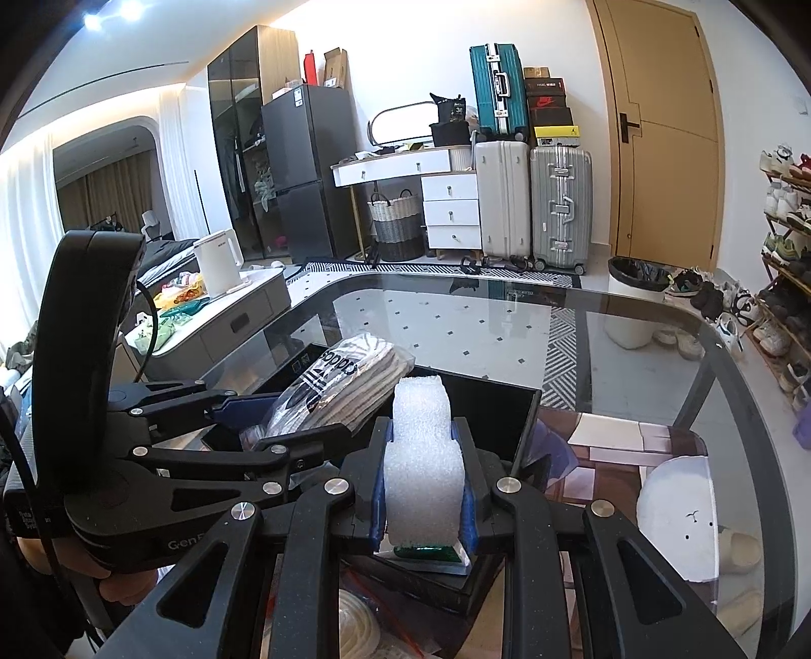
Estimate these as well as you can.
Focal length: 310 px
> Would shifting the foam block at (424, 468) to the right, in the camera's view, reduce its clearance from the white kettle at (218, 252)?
no
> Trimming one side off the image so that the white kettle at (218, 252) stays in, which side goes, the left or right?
right
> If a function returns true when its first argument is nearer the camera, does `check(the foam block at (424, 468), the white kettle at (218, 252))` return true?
yes
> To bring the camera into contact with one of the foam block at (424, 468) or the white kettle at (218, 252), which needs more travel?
the white kettle
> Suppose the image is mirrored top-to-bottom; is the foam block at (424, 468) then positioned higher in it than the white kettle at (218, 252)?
yes
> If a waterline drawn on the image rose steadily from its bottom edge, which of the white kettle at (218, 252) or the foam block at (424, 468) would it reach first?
the foam block
